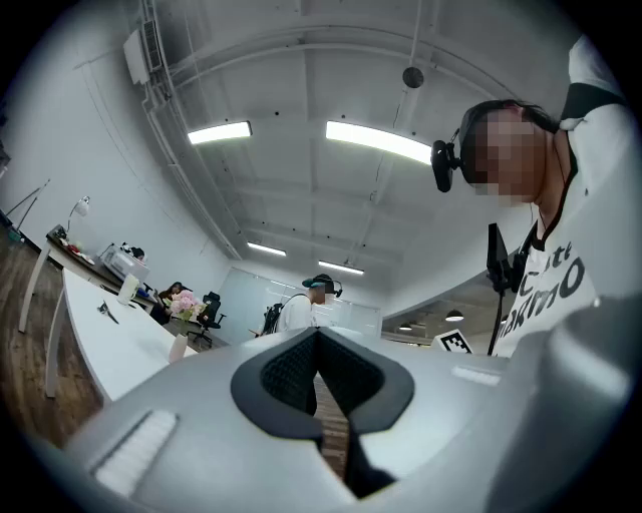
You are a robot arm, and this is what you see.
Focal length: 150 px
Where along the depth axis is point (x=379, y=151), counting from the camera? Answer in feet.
6.8
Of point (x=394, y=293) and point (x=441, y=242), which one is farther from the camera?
point (x=394, y=293)
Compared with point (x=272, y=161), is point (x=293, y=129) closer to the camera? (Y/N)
Y
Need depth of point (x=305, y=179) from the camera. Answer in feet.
9.6
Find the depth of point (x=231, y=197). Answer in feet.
12.5
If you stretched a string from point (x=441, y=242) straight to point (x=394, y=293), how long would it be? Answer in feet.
6.9
